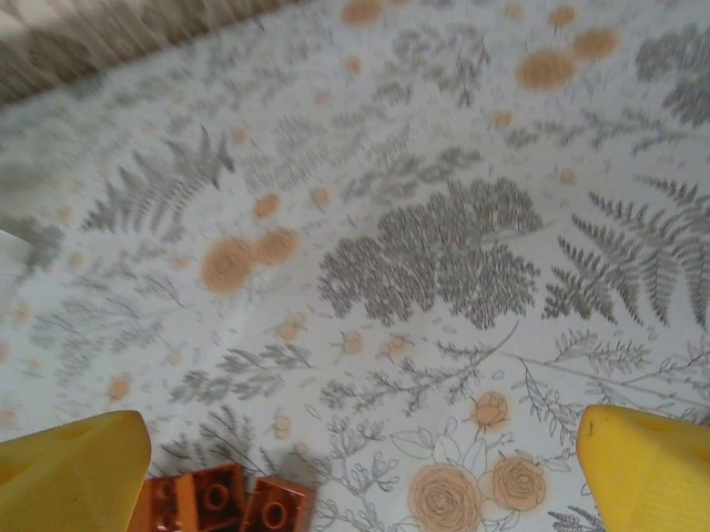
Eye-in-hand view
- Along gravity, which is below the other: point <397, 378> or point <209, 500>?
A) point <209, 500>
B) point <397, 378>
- B) point <397, 378>
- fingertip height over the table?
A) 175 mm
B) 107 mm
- A) 175 mm
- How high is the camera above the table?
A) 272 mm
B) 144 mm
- A) 272 mm
